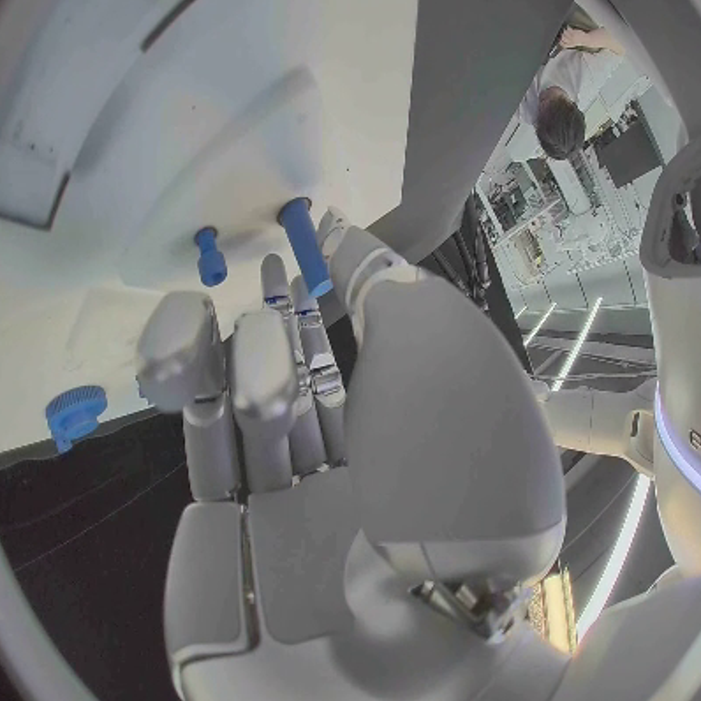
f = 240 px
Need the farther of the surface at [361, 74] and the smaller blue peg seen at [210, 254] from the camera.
The smaller blue peg seen at [210, 254] is more distant.
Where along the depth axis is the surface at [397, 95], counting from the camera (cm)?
9.1 centimeters or so.
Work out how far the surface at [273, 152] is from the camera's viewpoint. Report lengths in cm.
Around 8.5 centimeters.
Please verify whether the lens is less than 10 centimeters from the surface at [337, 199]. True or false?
False
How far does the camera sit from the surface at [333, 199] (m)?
0.146 meters, roughly.
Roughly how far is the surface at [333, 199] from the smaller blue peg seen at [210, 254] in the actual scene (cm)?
Approximately 8.8 centimeters.
